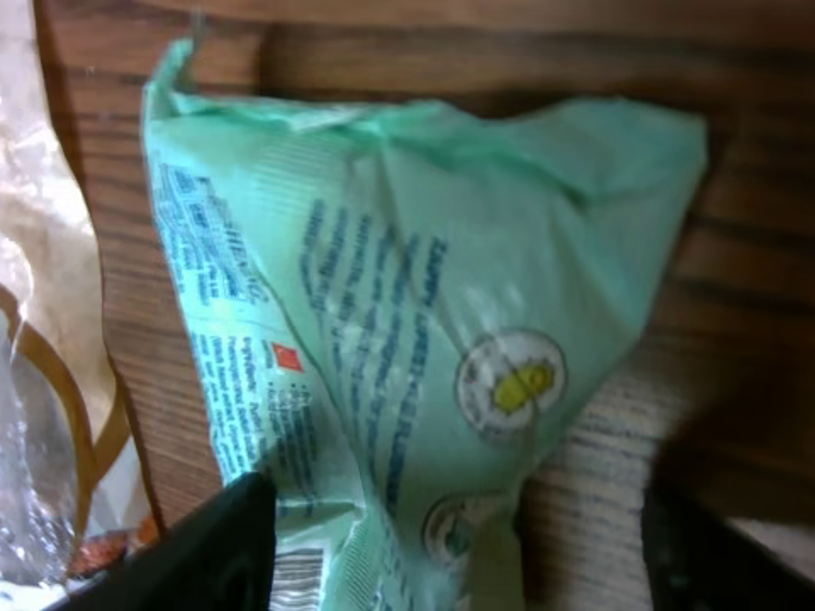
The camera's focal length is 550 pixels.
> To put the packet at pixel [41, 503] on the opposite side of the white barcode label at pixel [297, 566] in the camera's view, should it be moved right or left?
right
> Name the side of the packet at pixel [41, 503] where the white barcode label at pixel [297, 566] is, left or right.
right
